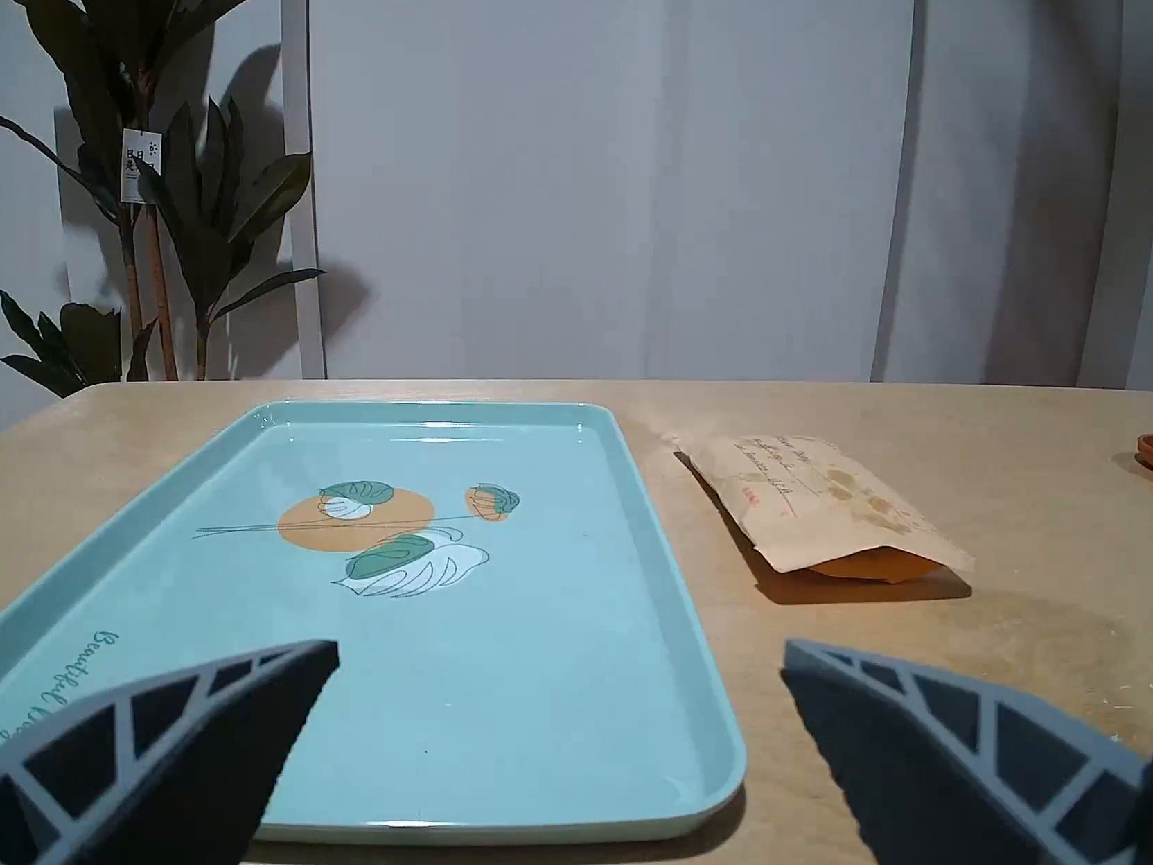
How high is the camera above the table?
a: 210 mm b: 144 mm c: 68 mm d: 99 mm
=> b
